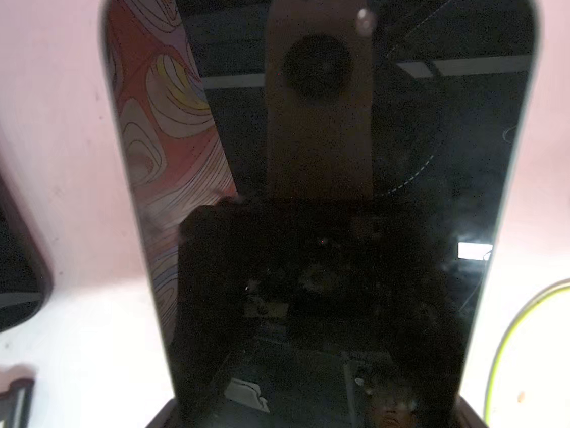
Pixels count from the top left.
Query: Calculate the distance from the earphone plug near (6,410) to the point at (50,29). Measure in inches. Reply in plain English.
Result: Measured point to point, the earphone plug near (6,410) and the point at (50,29) are 4.8 in apart.
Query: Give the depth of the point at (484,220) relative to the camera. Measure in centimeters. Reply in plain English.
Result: In camera coordinates, the point at (484,220) has a depth of 6.6 cm.
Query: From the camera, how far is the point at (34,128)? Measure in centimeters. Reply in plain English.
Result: In this image, the depth of the point at (34,128) is roughly 12.2 cm.
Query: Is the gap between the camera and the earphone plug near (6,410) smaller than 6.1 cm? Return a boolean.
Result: false
